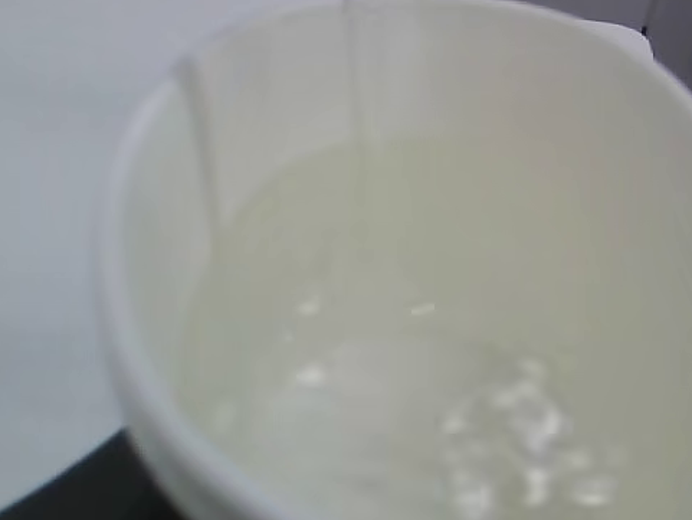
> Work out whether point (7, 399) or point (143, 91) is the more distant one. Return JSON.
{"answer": "point (143, 91)"}
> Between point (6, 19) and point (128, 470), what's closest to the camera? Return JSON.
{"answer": "point (128, 470)"}
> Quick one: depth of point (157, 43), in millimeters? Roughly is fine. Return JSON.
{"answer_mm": 483}
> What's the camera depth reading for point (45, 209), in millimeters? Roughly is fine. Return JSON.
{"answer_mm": 342}
